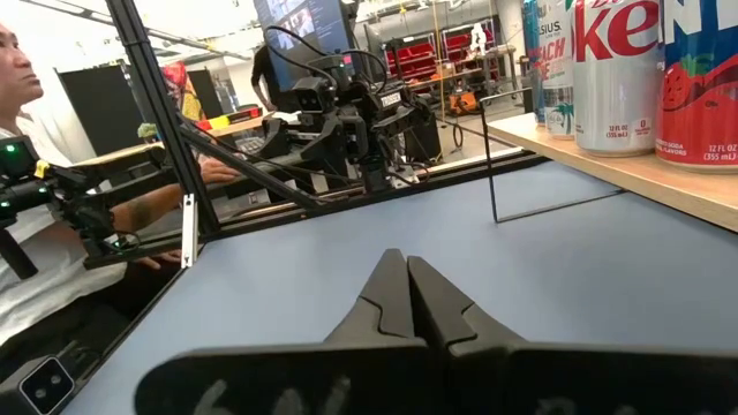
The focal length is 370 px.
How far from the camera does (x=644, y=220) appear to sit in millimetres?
473

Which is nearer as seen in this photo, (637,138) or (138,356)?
(637,138)

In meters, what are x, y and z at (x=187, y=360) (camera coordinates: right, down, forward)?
(-0.018, 0.014, 0.036)

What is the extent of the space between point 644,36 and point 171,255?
88.8 cm

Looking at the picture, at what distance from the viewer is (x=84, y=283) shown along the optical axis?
2.588 feet

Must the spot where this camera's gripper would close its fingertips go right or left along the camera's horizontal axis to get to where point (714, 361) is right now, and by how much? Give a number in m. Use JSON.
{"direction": "right", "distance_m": 0.024}

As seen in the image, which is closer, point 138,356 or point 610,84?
point 610,84

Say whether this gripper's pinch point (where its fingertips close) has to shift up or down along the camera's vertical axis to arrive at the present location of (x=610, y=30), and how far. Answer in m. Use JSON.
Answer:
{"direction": "up", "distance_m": 0.133}

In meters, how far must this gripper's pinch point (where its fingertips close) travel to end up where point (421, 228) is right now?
0.51

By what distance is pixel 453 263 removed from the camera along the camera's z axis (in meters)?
0.48

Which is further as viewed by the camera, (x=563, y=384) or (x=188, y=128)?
(x=188, y=128)

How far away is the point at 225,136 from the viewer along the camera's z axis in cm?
217.0

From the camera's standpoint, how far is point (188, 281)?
0.62 metres

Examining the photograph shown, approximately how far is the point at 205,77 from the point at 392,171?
422.2cm

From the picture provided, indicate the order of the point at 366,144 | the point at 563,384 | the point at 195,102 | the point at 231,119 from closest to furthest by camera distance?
the point at 563,384 → the point at 366,144 → the point at 231,119 → the point at 195,102

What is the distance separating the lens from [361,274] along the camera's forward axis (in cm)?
51.3

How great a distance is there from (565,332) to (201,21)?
5.16 metres

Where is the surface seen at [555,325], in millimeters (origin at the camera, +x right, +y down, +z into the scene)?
(166, 106, 338)

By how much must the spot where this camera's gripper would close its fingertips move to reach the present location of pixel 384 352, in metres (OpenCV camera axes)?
(-0.009, -0.004, -0.072)

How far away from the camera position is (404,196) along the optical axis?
2.560ft

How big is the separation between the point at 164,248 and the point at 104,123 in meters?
3.10

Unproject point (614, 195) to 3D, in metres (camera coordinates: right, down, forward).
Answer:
(0.363, -0.021, 0.559)

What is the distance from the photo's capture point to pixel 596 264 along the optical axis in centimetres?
41.0

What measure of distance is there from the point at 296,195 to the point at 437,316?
0.73 m

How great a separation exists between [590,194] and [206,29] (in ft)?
16.23

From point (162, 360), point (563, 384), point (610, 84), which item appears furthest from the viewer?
point (162, 360)

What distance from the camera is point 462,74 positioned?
4922mm
